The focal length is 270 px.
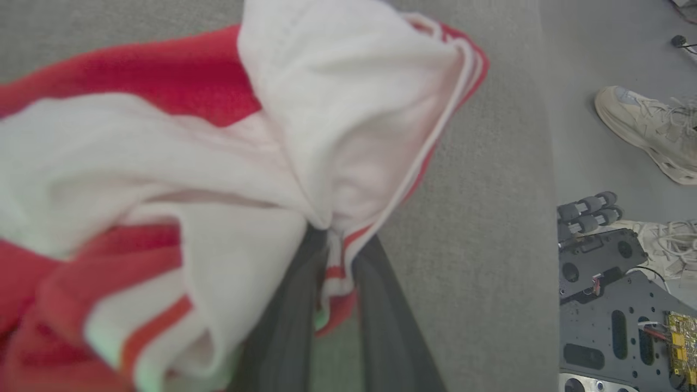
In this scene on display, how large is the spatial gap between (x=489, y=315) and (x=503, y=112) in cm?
11.5

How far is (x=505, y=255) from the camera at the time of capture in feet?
0.424

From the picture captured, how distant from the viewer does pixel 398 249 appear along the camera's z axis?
0.373ft

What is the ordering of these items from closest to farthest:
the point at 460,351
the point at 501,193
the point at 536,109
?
the point at 460,351
the point at 501,193
the point at 536,109

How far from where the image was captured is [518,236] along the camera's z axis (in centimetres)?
13.5

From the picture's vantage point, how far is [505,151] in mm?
151

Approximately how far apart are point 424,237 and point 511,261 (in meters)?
0.049

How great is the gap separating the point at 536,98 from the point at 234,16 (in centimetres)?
18.6

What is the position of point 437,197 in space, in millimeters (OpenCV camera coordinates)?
(43, 5, 128)

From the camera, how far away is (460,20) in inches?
6.93

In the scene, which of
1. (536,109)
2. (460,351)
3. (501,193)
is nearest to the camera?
(460,351)

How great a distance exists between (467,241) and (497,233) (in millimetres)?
19

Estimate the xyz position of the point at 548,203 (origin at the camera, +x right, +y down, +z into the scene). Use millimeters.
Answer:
(113, 9, 148)

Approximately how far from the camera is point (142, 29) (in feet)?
0.392

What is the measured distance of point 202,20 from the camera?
0.126 meters

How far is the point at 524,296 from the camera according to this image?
126mm

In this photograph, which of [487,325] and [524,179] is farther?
[524,179]

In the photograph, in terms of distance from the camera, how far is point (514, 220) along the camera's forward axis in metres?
0.137

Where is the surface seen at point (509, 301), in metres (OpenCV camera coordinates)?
(0.076, 0.053, 0.123)

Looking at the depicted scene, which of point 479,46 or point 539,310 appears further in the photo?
point 479,46

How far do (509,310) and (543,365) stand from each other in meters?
0.030

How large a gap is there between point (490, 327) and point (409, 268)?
4.7 centimetres

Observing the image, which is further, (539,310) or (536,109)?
(536,109)
